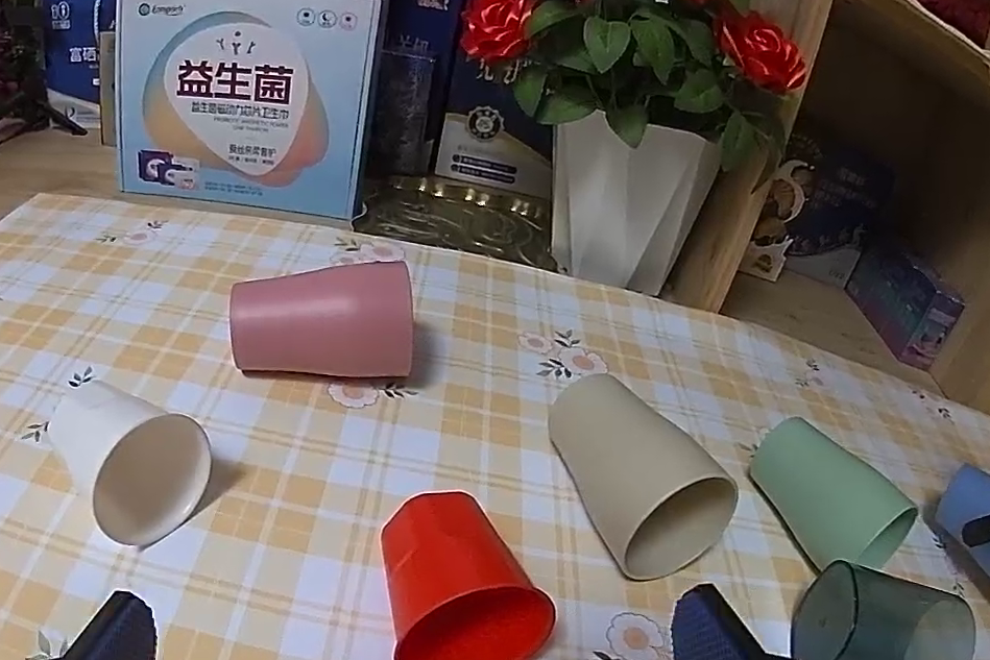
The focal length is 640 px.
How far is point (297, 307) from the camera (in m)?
0.360
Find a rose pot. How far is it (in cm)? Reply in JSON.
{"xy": [625, 206], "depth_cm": 53.1}
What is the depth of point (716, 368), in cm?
49.6
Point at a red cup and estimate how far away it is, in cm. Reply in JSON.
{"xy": [468, 616], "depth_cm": 27.6}
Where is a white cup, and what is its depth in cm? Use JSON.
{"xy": [139, 461], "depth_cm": 26.8}
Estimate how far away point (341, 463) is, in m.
0.348
